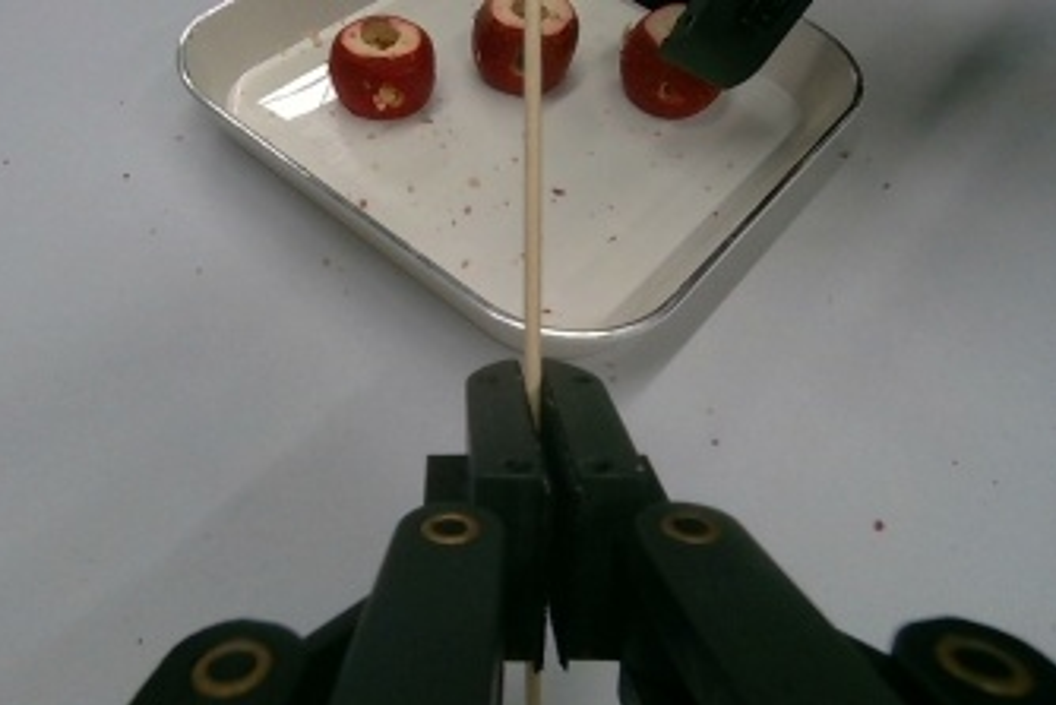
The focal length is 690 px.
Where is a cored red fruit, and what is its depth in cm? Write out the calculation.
Position in the image: (384, 55)
Edges: (330, 67), (434, 67)
Size in pixels = 434 − 330 = 104 px
Real size ≈ 2.8 cm
Depth = focal length × real size / size in pixels = 690 × 2.8 / 104 = 18.6 cm
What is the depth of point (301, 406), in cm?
14.9
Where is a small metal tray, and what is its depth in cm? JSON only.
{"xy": [675, 197], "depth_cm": 18.5}
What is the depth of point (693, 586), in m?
0.060
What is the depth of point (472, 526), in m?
0.070
